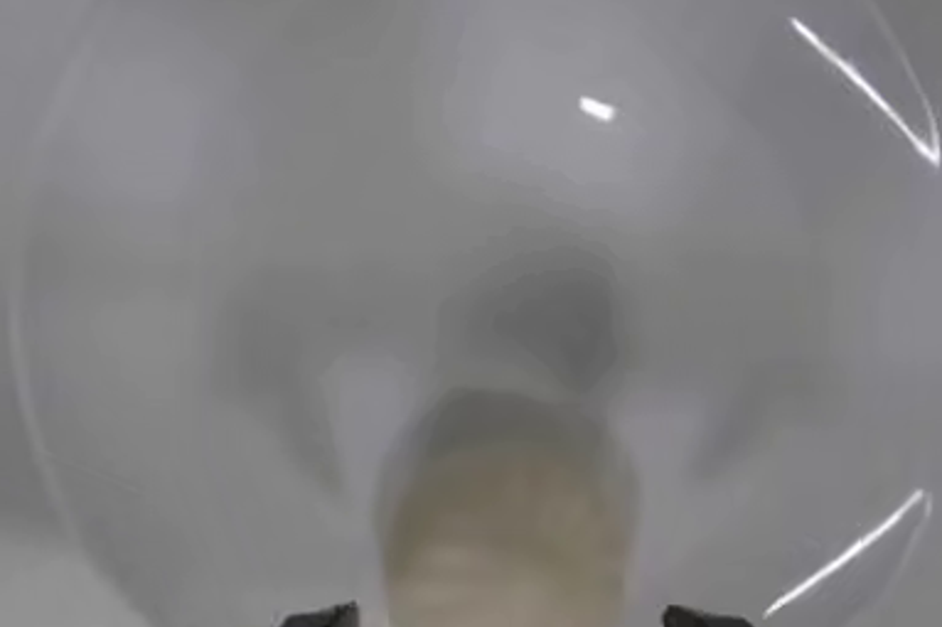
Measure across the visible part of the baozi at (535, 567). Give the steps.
Physical size ~ 8.4 cm
Edge pixels: (387, 567), (623, 567)
Size in the image = 623 - 387 = 236 px
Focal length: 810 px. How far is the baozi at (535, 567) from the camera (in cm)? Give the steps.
Depth = focal length * physical size / size in the image = 810 * 8.4 / 236 = 28.8 cm
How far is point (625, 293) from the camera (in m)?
0.289
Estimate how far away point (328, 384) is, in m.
0.277
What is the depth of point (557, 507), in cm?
27.9
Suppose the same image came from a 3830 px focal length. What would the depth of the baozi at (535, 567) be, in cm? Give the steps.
Depth = focal length * physical size / size in the image = 3830 * 8.4 / 236 = 136.3 cm
